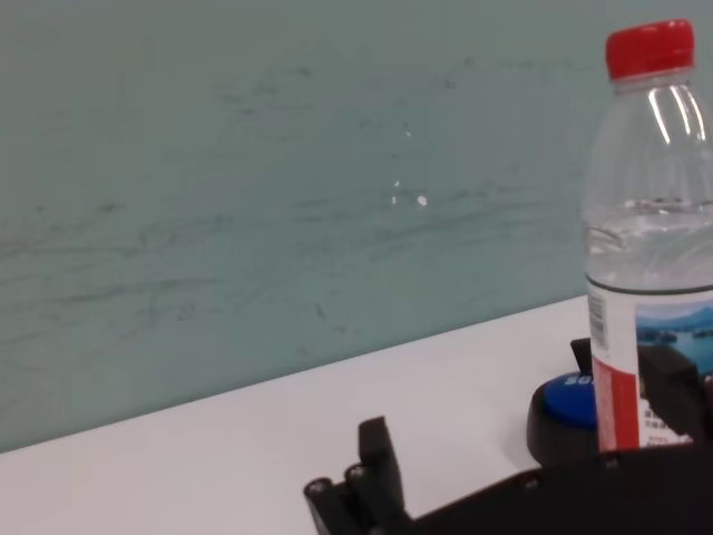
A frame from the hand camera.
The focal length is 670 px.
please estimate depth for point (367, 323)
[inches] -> It's roughly 23 inches from the lens.
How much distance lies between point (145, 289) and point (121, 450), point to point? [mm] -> That's roughly 119 millimeters.
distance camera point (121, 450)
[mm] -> 475 millimeters from the camera.
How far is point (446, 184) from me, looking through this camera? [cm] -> I'd say 59 centimeters.
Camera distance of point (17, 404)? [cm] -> 50 centimeters, roughly.
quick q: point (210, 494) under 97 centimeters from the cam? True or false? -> True.
